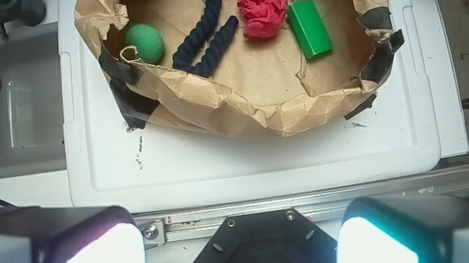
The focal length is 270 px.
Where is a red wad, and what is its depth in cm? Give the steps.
Position in the image: (262, 10)
Endpoints: (241, 17), (287, 7)
Apparent span = √((287 - 241)² + (17 - 7)²) = 47 px
Physical span ≈ 4.7 cm
Depth = focal length × physical span / apparent span = 270 × 4.7 / 47 = 27.0 cm
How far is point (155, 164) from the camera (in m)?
0.292
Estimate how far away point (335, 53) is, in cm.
29.6
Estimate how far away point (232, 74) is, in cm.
29.8
